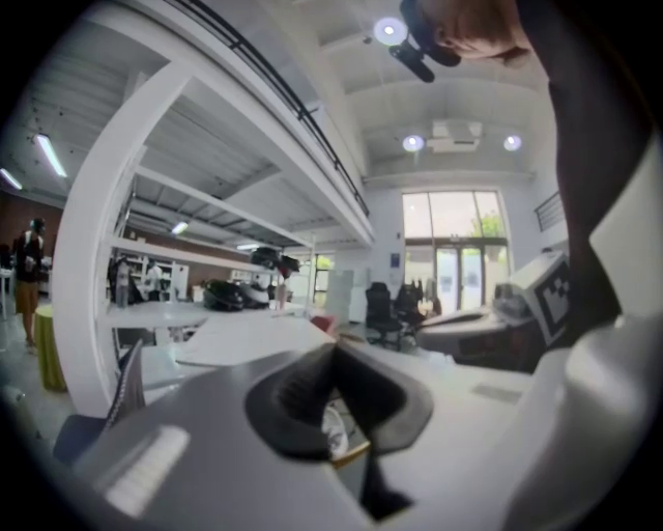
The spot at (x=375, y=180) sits 5.37 metres from the camera.
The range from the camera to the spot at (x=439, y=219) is 4.91 metres.
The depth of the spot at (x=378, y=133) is 4.13 metres.
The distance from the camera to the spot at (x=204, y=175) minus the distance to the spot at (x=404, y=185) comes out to -3.38 metres.
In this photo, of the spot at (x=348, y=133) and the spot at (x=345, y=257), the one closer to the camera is the spot at (x=348, y=133).
